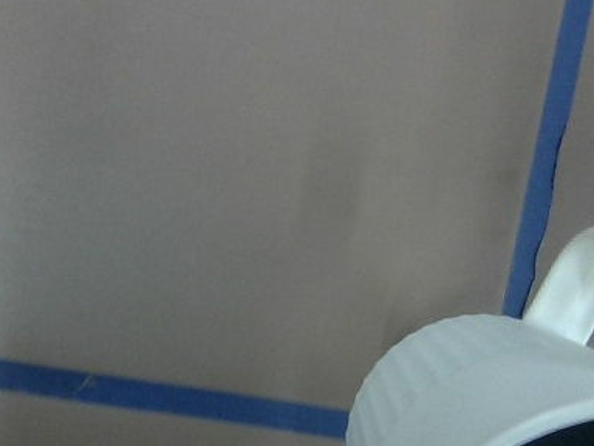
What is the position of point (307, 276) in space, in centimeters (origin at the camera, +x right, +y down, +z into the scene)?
(0.3, 1.8, 24.6)

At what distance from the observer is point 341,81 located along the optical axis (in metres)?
0.249

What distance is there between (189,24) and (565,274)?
0.148 metres

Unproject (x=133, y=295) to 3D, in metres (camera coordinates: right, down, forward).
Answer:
(-0.055, 0.024, 0.240)

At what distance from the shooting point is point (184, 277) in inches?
9.53

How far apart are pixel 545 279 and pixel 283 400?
0.096m

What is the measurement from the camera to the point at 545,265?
0.254 metres

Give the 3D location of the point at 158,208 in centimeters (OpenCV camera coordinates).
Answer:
(-4.6, -0.5, 24.2)

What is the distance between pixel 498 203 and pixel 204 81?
0.360ft

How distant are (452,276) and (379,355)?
0.124 ft

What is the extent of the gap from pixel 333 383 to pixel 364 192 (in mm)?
67

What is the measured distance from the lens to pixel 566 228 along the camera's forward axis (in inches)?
10.04

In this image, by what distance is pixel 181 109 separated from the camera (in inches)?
9.60

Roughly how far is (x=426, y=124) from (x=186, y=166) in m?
0.084

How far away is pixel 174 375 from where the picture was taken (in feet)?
0.790

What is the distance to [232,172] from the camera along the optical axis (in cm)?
24.5

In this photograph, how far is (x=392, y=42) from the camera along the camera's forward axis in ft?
0.825

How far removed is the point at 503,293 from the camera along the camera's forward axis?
25.2 centimetres
